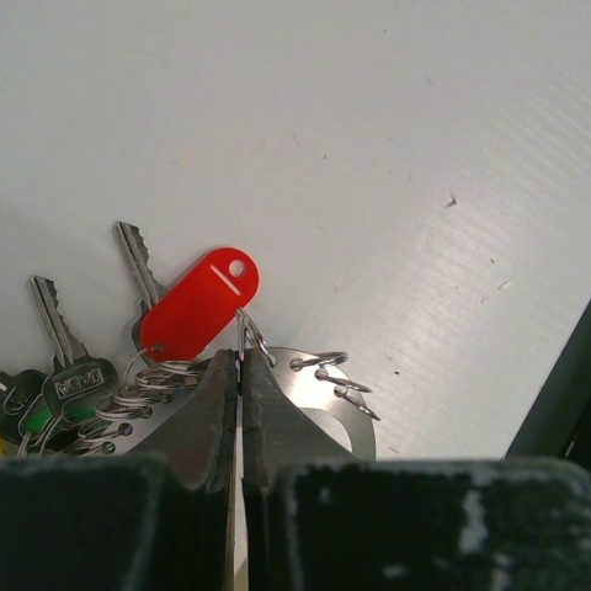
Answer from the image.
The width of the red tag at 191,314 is 0.02 m.
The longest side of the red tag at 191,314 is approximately 0.05 m.
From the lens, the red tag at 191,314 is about 0.18 m away.
